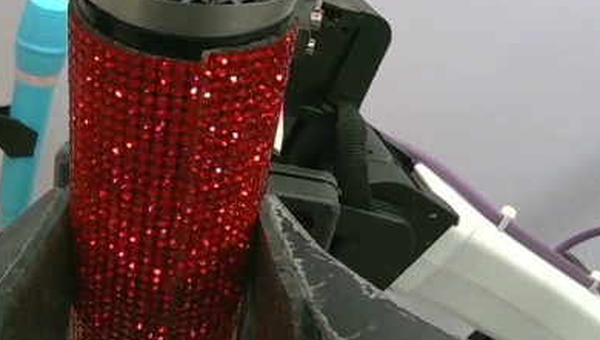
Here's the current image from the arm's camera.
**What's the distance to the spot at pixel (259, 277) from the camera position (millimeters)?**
That's 126 millimeters.

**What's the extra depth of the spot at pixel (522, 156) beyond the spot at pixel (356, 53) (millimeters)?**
It's 436 millimeters deeper.

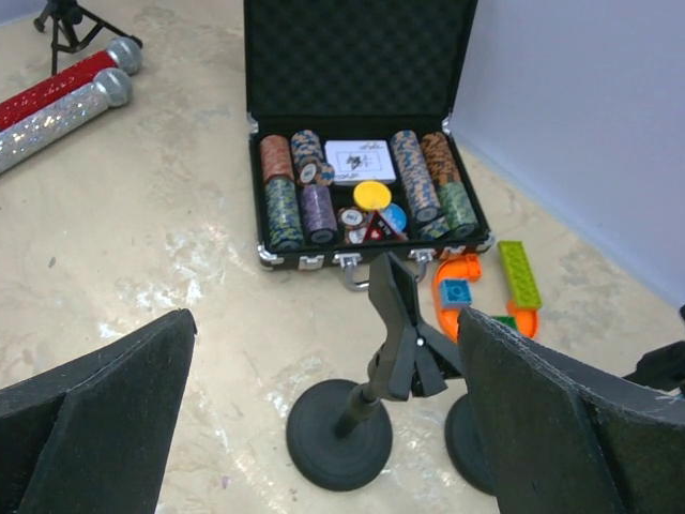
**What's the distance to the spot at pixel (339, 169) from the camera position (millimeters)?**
That's 633 millimeters.

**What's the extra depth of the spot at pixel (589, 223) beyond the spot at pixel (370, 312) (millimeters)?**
It's 130 millimeters deeper.

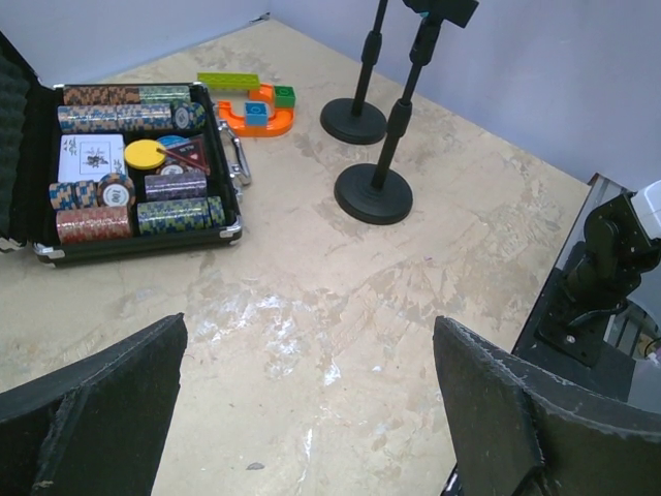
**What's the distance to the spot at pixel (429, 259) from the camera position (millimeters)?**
That's 564 millimeters.

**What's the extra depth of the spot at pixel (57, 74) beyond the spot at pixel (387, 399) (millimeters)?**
It's 229 millimeters deeper.

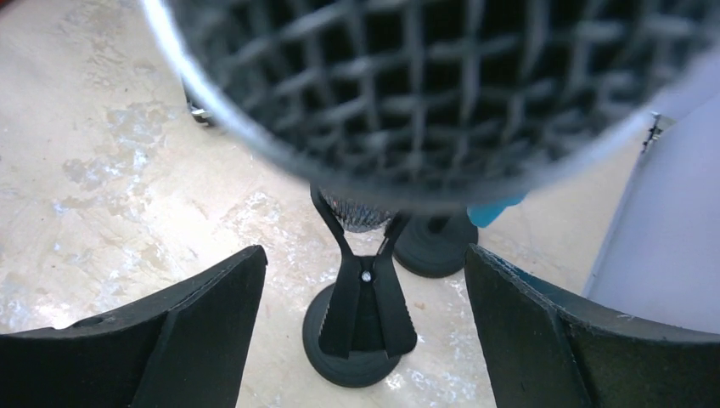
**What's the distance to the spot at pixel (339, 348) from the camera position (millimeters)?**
That's 137 millimeters.

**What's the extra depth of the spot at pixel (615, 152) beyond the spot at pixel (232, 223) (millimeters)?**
It's 77 millimeters deeper.

